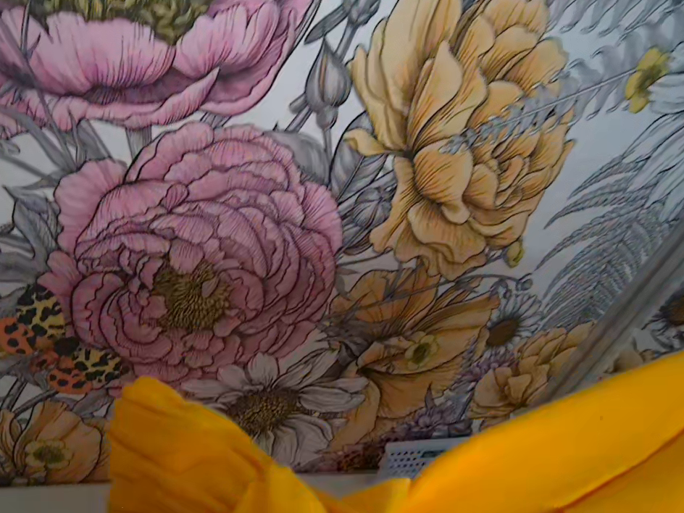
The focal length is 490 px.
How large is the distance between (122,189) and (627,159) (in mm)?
644

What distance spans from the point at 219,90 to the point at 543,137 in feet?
1.312

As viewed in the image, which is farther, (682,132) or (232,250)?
(682,132)

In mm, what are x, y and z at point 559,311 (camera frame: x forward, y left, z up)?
(855, -337, -87)

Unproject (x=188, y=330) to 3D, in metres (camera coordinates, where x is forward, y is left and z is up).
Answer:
(0.558, 0.187, -0.082)

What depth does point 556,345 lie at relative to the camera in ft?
2.967

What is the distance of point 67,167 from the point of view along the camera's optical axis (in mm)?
415

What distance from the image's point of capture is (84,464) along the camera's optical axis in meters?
0.595

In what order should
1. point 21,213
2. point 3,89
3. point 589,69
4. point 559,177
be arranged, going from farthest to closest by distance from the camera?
point 559,177 → point 589,69 → point 21,213 → point 3,89

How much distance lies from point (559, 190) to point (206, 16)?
501mm

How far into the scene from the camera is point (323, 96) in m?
0.498

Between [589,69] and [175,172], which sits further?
[589,69]

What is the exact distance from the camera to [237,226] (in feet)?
1.717

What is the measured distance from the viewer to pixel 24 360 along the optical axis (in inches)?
19.07

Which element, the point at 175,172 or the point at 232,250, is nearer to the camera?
the point at 175,172

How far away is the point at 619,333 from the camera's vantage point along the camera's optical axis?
2.984 ft

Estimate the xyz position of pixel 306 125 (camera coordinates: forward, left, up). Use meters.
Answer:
(0.506, 0.041, 0.122)

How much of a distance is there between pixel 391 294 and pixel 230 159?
0.960 ft

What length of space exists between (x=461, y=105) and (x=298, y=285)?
259 mm

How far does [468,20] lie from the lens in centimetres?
53.0

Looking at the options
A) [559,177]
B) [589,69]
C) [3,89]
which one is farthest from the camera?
[559,177]

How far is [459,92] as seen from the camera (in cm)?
56.7

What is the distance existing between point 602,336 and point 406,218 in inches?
19.64
